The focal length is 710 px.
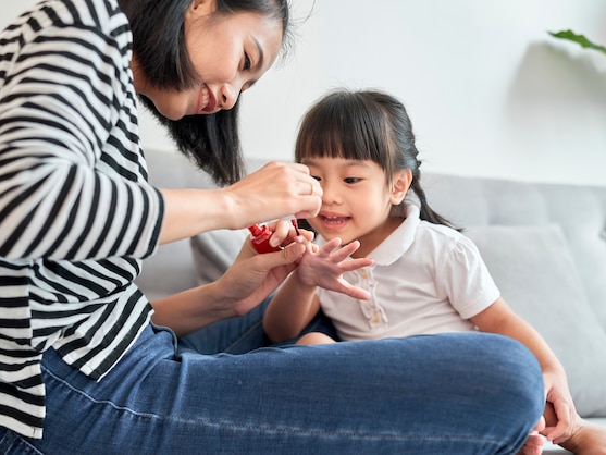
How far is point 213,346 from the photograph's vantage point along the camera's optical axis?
1345mm

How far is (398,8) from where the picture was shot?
2006 millimetres

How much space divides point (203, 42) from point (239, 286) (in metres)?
0.47

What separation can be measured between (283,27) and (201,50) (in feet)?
0.52

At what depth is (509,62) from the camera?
7.10 feet

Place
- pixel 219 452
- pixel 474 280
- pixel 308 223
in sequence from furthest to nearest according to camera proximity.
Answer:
pixel 308 223
pixel 474 280
pixel 219 452

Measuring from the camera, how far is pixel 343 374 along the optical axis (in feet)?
2.87

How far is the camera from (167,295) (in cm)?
156

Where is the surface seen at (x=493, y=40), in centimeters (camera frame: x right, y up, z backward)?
(57, 56, -214)

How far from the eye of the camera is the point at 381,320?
137cm

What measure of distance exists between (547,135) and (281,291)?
1261 mm

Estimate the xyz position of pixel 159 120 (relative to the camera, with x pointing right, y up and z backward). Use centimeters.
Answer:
(-26, 19, -127)

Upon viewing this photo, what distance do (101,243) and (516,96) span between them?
1.71 meters

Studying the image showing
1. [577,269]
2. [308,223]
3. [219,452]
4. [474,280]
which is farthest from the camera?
[577,269]

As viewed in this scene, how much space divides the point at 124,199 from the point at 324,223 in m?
0.61

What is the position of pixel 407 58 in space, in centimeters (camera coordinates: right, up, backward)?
(30, 48, -203)

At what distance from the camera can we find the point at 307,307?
1360 millimetres

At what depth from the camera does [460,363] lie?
33.5 inches

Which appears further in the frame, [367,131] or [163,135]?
[163,135]

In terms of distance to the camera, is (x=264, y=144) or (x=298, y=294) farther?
(x=264, y=144)

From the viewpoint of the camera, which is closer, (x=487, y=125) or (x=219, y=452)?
(x=219, y=452)

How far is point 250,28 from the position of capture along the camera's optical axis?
1.05 meters

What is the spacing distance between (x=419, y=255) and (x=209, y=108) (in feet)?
1.63
